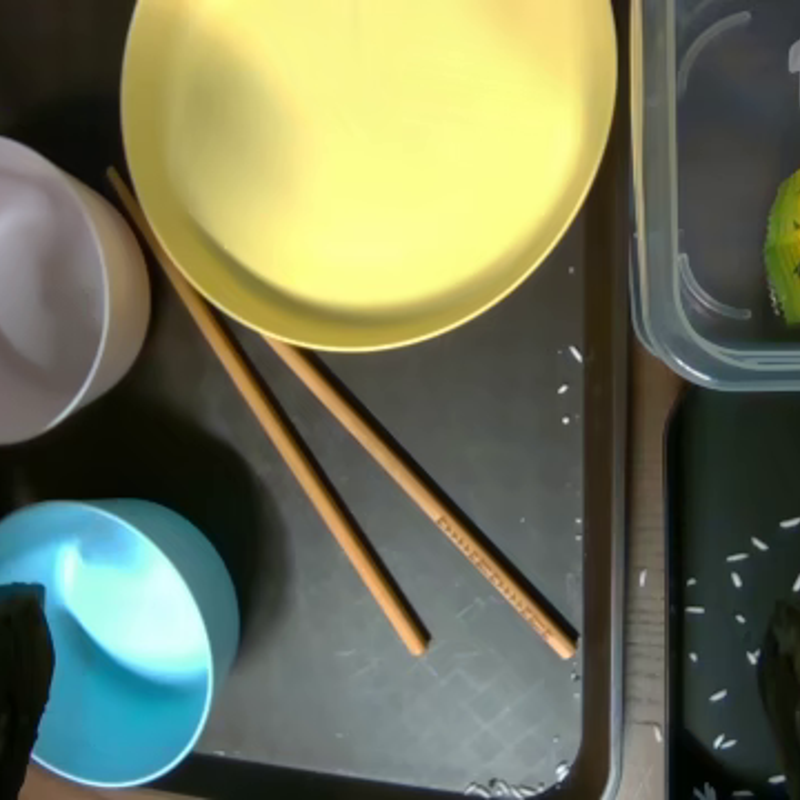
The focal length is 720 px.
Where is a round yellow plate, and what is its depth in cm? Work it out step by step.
Pixel: (365, 134)
Edge pixels: (132, 175), (592, 175)
Size in pixels = 592 - 132 = 460 px
Physical size ≈ 17.6 cm
Depth = focal length · physical size / size in pixels = 720 · 17.6 / 460 = 27.5 cm
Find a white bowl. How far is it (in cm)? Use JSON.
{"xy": [5, 285], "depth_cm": 32.7}
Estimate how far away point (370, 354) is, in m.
0.287
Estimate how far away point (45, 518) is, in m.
0.296
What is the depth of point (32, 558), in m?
0.317
